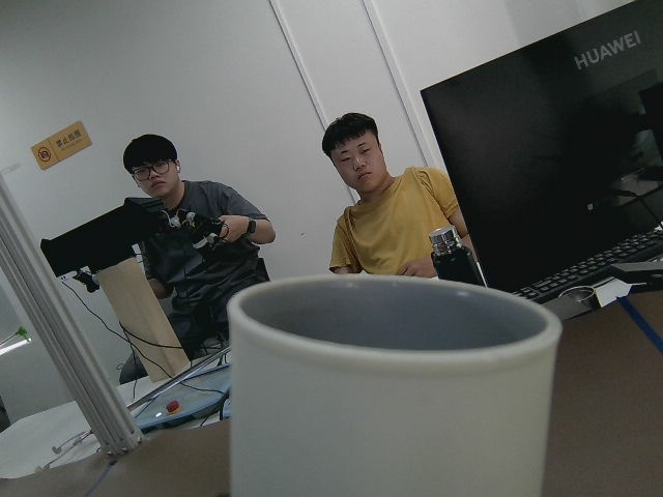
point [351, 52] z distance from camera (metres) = 2.42
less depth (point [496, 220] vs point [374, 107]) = point [496, 220]
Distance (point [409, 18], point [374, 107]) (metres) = 0.45
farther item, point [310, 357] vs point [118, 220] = point [118, 220]
